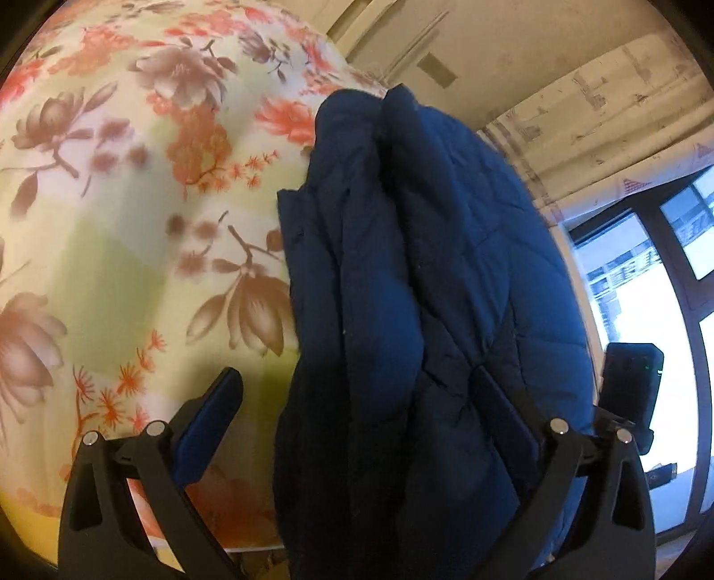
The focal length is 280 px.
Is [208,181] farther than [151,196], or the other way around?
[208,181]

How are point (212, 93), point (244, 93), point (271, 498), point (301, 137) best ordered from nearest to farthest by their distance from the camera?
point (271, 498), point (212, 93), point (244, 93), point (301, 137)

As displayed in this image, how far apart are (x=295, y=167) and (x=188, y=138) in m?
0.086

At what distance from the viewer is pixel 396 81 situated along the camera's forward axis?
929 mm

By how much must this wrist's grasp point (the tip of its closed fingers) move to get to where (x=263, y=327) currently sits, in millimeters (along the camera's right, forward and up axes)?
(-46, 0, 18)

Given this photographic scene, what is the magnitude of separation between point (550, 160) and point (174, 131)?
1.072m

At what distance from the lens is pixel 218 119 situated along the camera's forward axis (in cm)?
14.2

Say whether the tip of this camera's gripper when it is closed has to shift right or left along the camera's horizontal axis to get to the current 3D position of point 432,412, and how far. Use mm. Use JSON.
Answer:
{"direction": "right", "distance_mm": 29}

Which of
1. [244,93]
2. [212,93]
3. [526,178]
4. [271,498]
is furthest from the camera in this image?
[526,178]

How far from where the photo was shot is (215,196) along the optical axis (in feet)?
0.459

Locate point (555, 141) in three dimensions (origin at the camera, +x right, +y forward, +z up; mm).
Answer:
(763, 724, 581)

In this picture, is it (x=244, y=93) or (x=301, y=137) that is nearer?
(x=244, y=93)

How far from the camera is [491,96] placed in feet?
3.029

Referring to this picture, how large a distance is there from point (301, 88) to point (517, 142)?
97.6 centimetres

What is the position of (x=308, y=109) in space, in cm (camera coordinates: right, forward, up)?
(-4.8, 23.4, 18.8)

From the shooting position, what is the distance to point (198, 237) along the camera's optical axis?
0.415 ft

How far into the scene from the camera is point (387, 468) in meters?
0.086

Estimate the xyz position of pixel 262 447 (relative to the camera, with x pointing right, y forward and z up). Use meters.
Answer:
(-0.043, 0.106, -0.070)

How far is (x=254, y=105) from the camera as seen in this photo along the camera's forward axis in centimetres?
18.0

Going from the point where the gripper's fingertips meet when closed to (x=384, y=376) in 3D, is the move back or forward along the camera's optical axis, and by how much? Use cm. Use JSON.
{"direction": "back", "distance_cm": 3.5}

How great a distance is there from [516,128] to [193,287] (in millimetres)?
1169

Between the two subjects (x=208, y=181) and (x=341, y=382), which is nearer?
(x=341, y=382)

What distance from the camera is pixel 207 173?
13.7cm

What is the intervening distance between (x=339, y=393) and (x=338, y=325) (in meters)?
0.029

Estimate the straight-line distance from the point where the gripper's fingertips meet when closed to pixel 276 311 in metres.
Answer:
0.049

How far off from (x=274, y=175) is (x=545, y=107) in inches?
44.80

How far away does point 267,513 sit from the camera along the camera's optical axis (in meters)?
0.092
